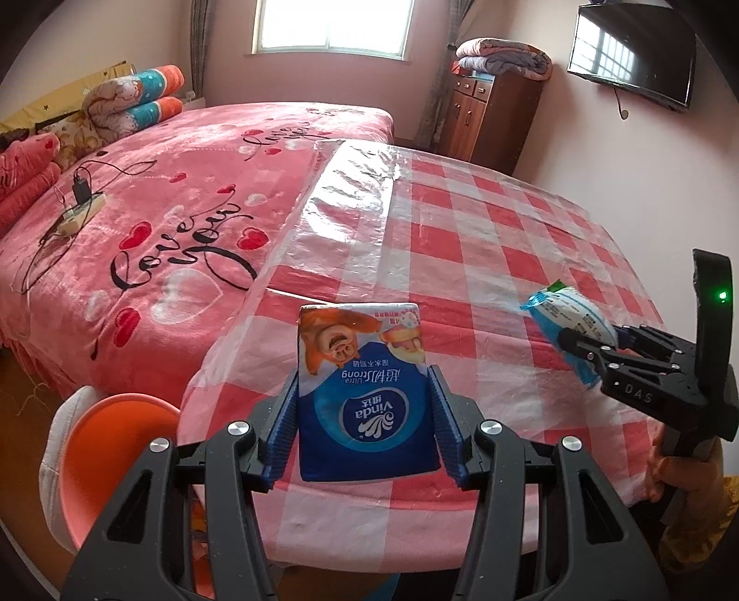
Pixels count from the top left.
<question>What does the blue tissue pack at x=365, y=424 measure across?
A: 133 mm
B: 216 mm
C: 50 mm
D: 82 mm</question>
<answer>C: 50 mm</answer>
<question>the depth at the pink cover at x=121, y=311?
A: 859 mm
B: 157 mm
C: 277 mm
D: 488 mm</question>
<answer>C: 277 mm</answer>
